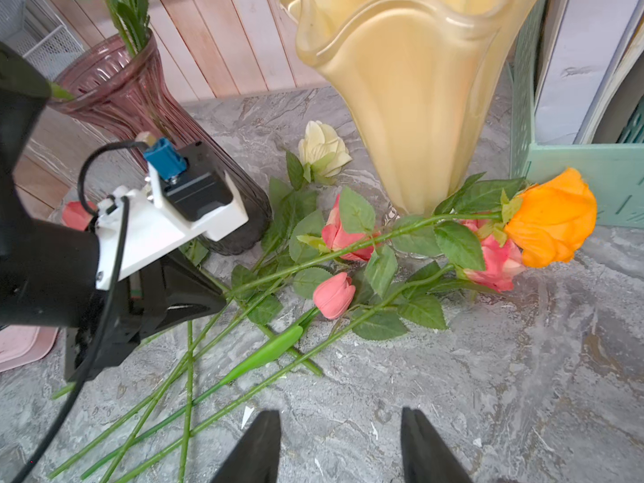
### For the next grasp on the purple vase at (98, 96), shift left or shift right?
Left.

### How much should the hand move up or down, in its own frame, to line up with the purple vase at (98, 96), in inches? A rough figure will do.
3 in up.

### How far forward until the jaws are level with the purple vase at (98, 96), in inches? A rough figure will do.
About 7 in.

